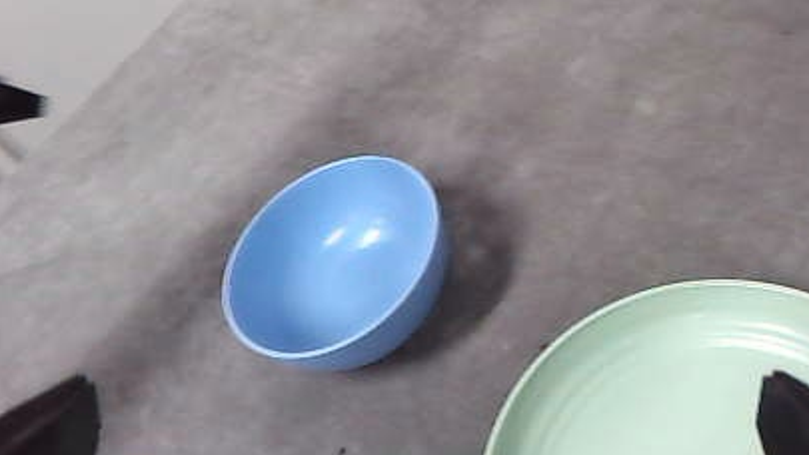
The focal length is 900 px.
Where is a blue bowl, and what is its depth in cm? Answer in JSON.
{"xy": [334, 270], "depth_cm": 55.2}
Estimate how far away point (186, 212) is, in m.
0.67
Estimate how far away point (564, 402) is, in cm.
42.9
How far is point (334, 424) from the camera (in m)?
0.49
